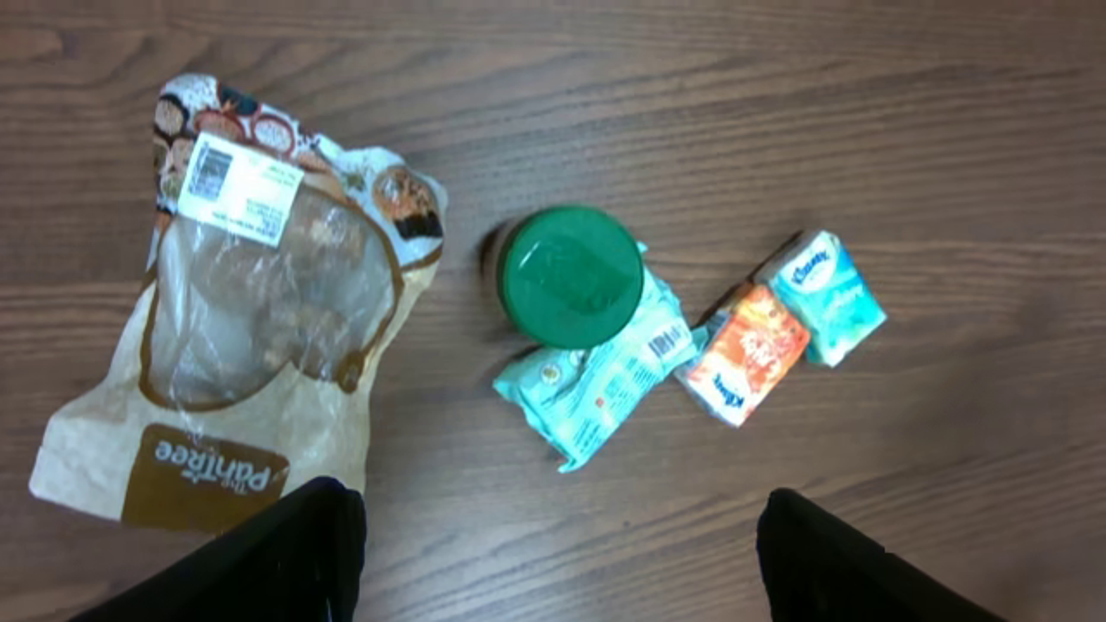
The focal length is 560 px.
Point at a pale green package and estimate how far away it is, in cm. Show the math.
Pixel: (578, 389)
Opposite edges: (531, 426), (680, 307)
Apparent size = √((680 − 531)² + (426 − 307)²) = 191 px
True size ≈ 11.3 cm
Distance = focal length × true size / apparent size = 560 × 11.3 / 191 = 33.1 cm
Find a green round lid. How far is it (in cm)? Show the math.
Pixel: (571, 260)
Opposite edges: (498, 277), (643, 277)
Apparent size = 643 − 498 = 145 px
True size ≈ 6.6 cm
Distance = focal length × true size / apparent size = 560 × 6.6 / 145 = 25.5 cm
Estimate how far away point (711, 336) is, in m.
0.342
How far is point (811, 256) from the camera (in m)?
0.340
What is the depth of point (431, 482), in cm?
33.5
